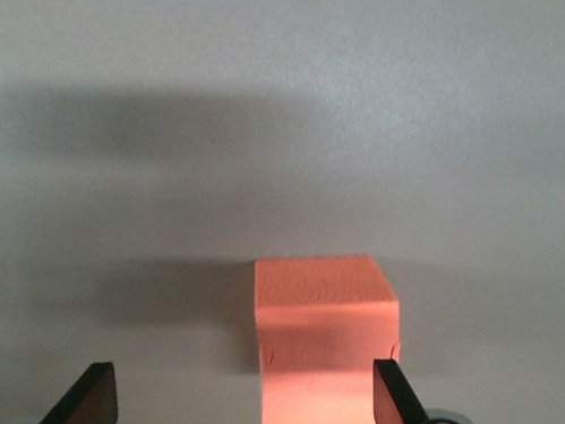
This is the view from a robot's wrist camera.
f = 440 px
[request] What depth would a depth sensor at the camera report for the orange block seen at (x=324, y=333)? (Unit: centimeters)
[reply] 17.5 centimetres.
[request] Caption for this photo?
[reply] Orange block near a robot gripper
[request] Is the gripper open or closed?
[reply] The gripper is open.
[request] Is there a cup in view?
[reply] No, there's no cup.
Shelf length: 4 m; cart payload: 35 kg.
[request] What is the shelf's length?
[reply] The shelf is 4 m long.
